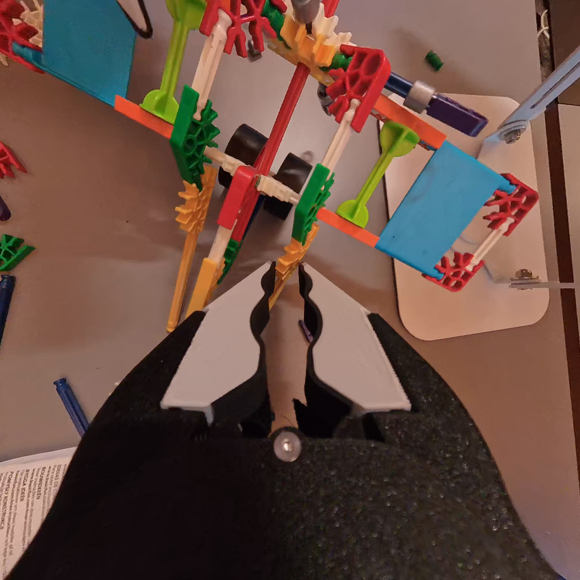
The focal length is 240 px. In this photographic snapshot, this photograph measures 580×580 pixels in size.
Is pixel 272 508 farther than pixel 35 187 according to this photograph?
No

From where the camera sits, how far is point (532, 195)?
12.8 centimetres

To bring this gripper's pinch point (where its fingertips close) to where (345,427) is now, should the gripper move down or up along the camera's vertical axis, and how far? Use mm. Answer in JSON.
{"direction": "down", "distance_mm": 48}

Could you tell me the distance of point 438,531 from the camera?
4.1 cm

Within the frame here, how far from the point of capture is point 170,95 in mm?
111

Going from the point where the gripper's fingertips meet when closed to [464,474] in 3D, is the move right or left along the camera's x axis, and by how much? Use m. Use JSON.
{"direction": "right", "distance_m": 0.036}

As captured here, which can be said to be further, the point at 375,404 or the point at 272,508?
the point at 375,404

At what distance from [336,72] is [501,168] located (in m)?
0.235

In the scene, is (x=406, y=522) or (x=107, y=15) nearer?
(x=406, y=522)

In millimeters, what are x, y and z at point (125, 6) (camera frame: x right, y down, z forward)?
(-53, -91, 78)

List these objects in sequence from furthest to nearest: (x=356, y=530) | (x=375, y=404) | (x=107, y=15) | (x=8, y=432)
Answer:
(x=8, y=432) → (x=107, y=15) → (x=375, y=404) → (x=356, y=530)

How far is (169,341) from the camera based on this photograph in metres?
0.081

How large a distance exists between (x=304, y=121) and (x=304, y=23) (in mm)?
125

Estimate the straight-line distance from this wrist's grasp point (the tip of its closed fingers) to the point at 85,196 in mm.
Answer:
156

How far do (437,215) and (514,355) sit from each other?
0.687ft

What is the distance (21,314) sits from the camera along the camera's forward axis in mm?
162

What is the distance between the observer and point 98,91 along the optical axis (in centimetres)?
11.3

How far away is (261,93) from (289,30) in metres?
0.127

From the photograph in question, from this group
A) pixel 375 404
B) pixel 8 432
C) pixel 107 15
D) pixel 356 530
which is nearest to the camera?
pixel 356 530

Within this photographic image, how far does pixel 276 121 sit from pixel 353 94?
41 mm

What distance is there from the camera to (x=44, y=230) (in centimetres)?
16.7

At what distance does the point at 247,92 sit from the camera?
197 mm

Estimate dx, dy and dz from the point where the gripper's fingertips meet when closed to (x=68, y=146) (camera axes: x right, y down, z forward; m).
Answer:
(-0.156, -0.086, 0.019)

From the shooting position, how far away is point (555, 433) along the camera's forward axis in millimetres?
246

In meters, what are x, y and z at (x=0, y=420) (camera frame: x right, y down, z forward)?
(-0.188, 0.084, 0.158)

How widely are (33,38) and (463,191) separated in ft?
0.692

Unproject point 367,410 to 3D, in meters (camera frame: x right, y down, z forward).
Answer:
(0.020, 0.031, 0.062)
